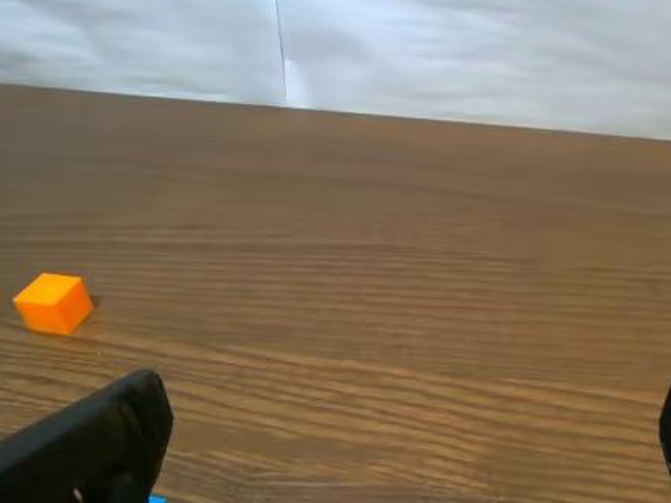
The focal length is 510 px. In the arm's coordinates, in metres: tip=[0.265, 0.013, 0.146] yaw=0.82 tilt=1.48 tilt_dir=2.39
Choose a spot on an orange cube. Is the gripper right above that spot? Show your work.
Orange cube: pixel (53, 302)
Spot straight below the gripper: below the picture
Gap right in the picture ≈ -0.217 m
Gap up in the picture ≈ 0.165 m
Picture right, in the arm's axes = (cos(yaw), sin(yaw)) = (cos(0.82), sin(0.82)) = (0.682, 0.731)
Picture up, in the arm's axes = (-sin(yaw), cos(yaw)) = (-0.731, 0.682)
Move = gap right × picture right + gap up × picture up = -0.217 × (0.682, 0.731) + 0.165 × (-0.731, 0.682) = (-0.269, -0.046) m
Goal = tip + move = (0.265, 0.013) + (-0.269, -0.046) = (-0.004, -0.033) m
Distance to move = √((-0.269)² + (-0.046)²) = 0.273 m
Lined up (within 0.02 m)? 0.273 ≥ 0.02, so no
